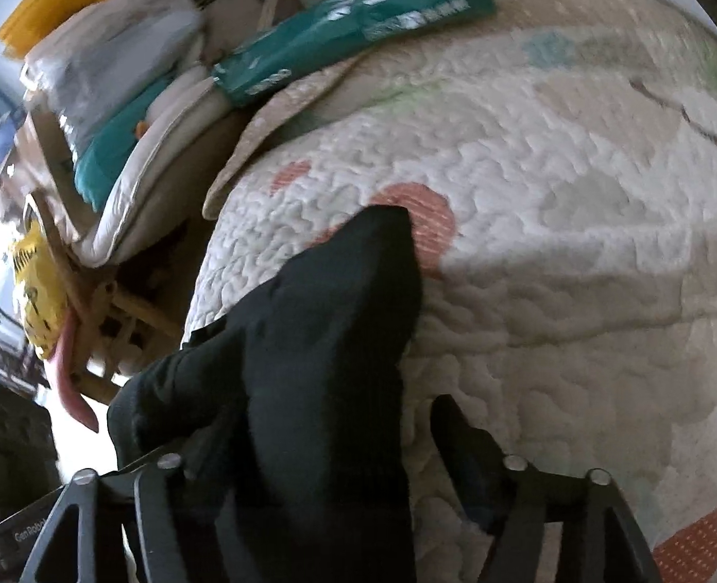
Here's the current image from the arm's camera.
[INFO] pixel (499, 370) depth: 0.127m
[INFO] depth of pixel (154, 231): 0.408m
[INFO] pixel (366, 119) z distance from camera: 0.261m
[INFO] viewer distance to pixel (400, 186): 0.195m
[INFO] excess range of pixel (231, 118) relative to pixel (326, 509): 0.267m
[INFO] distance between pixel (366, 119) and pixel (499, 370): 0.240m
